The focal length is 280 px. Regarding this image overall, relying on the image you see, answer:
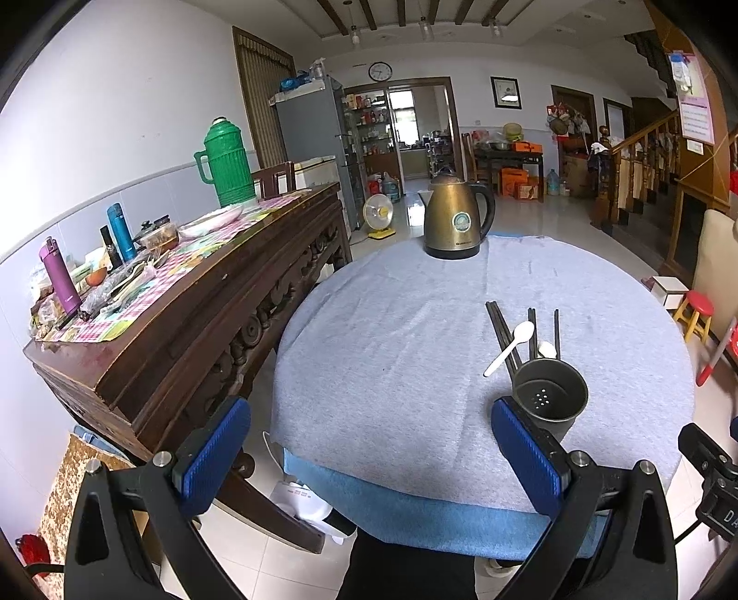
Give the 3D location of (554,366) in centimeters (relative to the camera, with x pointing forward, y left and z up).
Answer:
(24.8, -19.7, -5.2)

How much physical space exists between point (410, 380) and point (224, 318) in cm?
28.7

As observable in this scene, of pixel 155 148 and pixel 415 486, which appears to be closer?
pixel 415 486

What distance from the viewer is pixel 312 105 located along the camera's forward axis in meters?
2.277

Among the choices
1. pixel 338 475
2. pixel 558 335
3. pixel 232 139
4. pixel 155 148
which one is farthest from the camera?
pixel 155 148

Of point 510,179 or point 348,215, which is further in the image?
point 510,179

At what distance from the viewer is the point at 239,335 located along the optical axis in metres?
0.435

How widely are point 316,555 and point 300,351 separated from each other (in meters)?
0.661

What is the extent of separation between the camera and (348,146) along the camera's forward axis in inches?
107.79

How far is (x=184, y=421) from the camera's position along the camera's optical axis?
11.17 inches

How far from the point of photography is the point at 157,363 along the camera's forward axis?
0.836ft

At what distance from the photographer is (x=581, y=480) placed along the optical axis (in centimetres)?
5.0

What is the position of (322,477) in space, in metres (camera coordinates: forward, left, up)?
(0.295, 0.054, -0.191)

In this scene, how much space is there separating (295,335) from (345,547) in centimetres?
64.7

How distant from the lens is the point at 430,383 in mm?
377

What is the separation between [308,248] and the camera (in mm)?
711

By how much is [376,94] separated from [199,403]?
494.3cm

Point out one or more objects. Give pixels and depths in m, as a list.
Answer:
- utensil holder (550, 402): 0.260 m
- chopsticks (498, 327): 0.445 m
